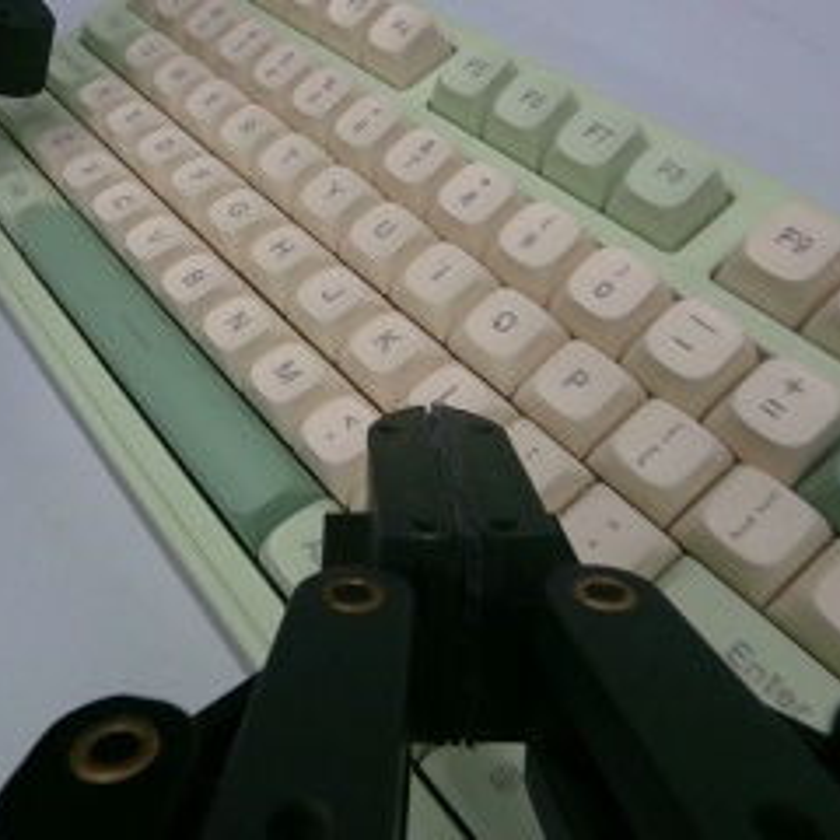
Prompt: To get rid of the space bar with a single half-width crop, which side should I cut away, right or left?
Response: Left.

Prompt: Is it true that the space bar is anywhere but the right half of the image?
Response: Yes.

